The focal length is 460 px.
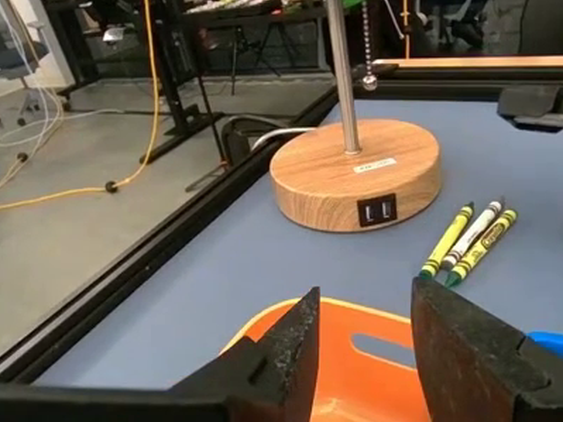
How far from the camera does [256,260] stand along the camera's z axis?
1.075 feet

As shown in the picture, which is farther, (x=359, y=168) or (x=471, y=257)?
(x=359, y=168)

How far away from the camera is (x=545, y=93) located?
0.255 metres

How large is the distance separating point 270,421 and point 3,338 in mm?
1922

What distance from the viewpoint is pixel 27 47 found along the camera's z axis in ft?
12.726

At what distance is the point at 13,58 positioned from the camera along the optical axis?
3.839m

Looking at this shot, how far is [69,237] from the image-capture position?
7.122 ft

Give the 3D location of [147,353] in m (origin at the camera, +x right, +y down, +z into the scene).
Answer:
(-0.078, 0.084, 0.272)

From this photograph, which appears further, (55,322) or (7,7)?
(7,7)

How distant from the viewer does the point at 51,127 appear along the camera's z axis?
12.361ft

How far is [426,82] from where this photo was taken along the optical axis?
53.1 cm

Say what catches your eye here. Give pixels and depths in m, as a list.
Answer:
- orange tray (350, 366): 0.199 m

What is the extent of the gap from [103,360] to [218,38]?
3.569 metres

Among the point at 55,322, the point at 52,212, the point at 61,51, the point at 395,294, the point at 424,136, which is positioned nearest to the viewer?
the point at 395,294

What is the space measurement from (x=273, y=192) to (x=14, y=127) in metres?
4.215

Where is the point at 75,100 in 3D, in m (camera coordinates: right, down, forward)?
(-1.862, -0.999, 4.301)

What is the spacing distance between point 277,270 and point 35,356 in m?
0.155

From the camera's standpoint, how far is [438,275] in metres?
0.275
